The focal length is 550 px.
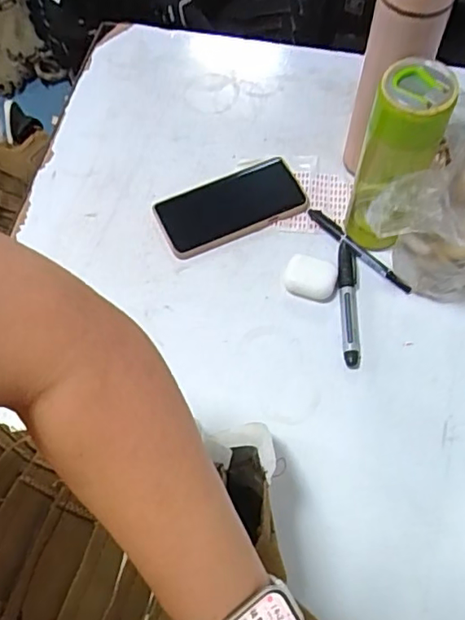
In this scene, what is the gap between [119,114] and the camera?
0.74 meters

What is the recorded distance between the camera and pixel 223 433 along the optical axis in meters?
0.52

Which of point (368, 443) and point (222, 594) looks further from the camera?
point (368, 443)

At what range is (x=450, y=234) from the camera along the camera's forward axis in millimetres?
489

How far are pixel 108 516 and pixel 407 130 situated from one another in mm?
383

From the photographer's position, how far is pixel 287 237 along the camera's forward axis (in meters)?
0.63

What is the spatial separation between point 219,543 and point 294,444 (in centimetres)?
24.5

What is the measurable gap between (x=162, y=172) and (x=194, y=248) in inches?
4.70

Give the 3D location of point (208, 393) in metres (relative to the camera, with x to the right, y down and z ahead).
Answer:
(-0.024, 0.083, 0.545)

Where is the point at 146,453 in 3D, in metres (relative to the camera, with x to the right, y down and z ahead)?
(-0.041, 0.069, 0.260)

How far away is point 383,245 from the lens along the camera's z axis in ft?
2.02

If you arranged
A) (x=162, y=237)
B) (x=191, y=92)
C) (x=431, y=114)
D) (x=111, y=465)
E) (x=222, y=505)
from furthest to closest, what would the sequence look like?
(x=191, y=92)
(x=162, y=237)
(x=431, y=114)
(x=222, y=505)
(x=111, y=465)

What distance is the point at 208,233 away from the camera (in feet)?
2.07

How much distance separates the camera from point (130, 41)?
2.627ft

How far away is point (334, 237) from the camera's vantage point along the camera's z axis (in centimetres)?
62.7

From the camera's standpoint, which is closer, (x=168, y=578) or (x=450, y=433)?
(x=168, y=578)

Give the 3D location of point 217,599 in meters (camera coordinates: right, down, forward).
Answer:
(-0.008, 0.150, 0.274)

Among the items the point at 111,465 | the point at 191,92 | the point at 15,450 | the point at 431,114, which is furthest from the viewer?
the point at 191,92

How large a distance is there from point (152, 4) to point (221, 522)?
1.56m

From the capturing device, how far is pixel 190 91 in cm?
74.5

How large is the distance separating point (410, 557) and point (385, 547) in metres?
0.02

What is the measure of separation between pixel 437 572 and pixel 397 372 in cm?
18.9

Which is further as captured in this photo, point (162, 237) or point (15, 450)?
point (162, 237)
